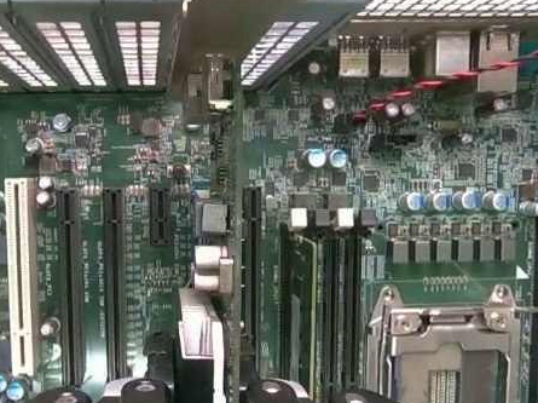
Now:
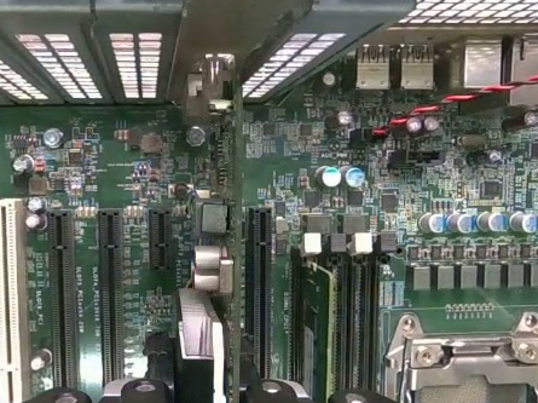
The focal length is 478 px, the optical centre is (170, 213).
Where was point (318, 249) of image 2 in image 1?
[304, 223]
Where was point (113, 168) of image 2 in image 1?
[116, 150]
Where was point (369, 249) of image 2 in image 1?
[351, 224]
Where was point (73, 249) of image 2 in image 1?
[79, 225]
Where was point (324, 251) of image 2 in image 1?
[310, 225]
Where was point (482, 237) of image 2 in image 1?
[457, 215]
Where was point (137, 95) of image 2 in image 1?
[138, 82]
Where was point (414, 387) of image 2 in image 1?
[393, 353]
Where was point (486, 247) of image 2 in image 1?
[460, 224]
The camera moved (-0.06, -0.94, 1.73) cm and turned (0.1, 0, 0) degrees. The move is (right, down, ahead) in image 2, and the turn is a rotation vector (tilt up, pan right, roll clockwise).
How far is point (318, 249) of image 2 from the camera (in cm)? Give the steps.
Match in image 1: (304, 223)
Lens distortion: small
Without the rotation = (304, 223) rotated by (-0.1, 0, 0) degrees = (304, 224)
Parallax in y = 224 − 249 = -25 px
Pixels from centre = 224 − 213 = 11 px
Depth = (focal length × move down − pixels from centre × move ahead) / parallax = (478 × (-0.94) − 11 × 1.73) / (-25) = (-449.32 − 19.03) / (-25) = -468.35 / (-25) = 18.7 cm
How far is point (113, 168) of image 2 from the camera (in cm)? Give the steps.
Match in image 1: (116, 150)
Lens distortion: small
Without the rotation = (116, 150) rotated by (-0.1, 0, 0) degrees = (116, 151)
Parallax in y = 151 − 168 = -17 px
Pixels from centre = 151 − 213 = -62 px
Depth = (focal length × move down − pixels from centre × move ahead) / parallax = (478 × (-0.94) − (-62) × 1.73) / (-17) = (-449.32 − (-107.26)) / (-17) = -342.06 / (-17) = 20.1 cm
